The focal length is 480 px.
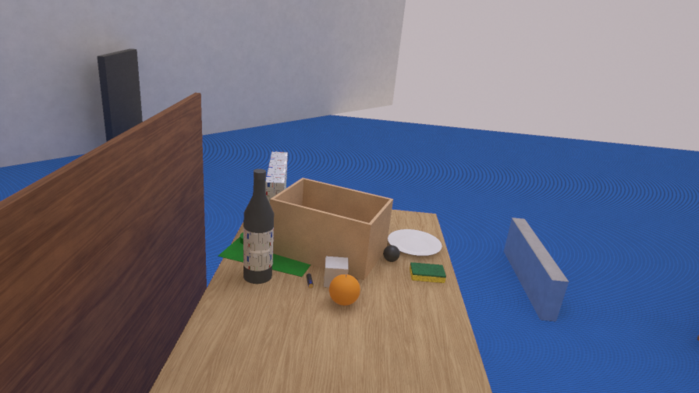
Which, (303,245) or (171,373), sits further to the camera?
(303,245)

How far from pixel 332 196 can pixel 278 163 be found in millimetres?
217

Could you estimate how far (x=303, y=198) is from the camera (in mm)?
1521

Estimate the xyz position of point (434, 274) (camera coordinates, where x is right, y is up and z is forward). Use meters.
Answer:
(0.237, -0.216, 1.326)

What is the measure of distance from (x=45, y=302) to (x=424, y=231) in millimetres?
1076

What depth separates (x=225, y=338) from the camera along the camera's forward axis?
41.10 inches

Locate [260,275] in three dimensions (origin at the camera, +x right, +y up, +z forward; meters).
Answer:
(-0.230, -0.206, 1.239)

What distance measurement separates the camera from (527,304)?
2468 mm

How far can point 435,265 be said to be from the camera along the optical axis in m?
1.370

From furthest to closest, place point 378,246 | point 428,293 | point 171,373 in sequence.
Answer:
point 378,246
point 428,293
point 171,373

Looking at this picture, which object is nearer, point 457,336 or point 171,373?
point 171,373

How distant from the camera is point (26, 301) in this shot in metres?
0.825

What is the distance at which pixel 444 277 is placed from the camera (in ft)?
4.348

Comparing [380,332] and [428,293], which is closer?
[380,332]

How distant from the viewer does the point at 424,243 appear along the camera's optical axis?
5.023 ft

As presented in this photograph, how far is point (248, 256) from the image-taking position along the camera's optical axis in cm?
122.0

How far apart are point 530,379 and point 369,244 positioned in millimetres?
1167

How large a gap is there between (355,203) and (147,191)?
58.7 cm

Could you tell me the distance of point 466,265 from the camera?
278.0 cm

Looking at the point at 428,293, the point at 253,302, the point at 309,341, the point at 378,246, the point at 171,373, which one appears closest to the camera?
the point at 171,373

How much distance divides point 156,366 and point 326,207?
71.8 centimetres

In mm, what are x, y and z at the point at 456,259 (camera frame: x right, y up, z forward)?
(638, -374, 2838)

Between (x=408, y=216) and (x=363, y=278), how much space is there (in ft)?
1.571
